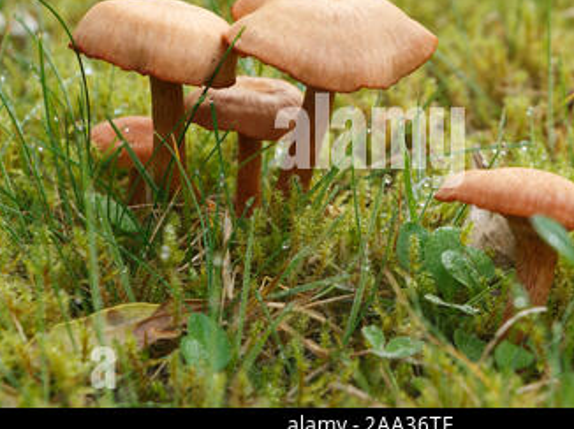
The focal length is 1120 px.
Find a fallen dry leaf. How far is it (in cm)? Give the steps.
Pixel: (120, 327)
Edge pixels: (30, 343), (203, 308)
Apparent size = sqrt((203 - 30)^2 + (343 - 308)^2) = 177 px
True size ≈ 3.6 cm
Depth = focal length * true size / apparent size = 1120 * 3.6 / 177 = 22.8 cm
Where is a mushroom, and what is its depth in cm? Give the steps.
Pixel: (326, 41)
Edge pixels: (233, 16), (419, 65)
Apparent size = sqrt((419 - 233)^2 + (65 - 16)^2) = 192 px
True size ≈ 3.9 cm
Depth = focal length * true size / apparent size = 1120 * 3.9 / 192 = 22.8 cm
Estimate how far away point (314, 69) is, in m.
0.22
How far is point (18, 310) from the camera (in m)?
0.23
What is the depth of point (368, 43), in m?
0.23
